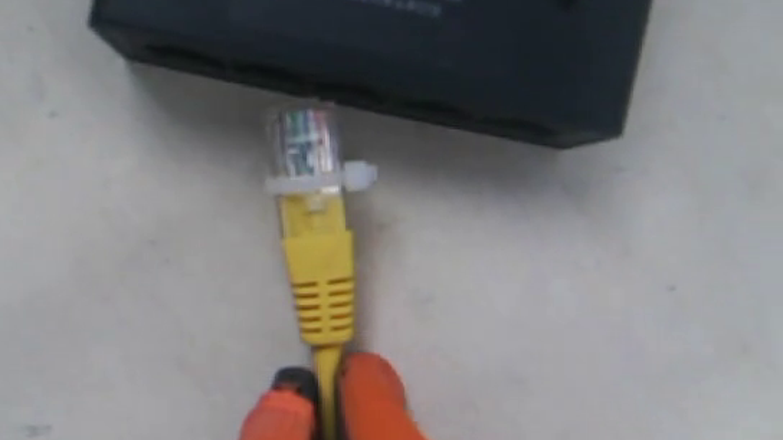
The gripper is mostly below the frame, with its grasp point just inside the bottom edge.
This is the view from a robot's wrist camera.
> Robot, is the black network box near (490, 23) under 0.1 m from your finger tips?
Yep
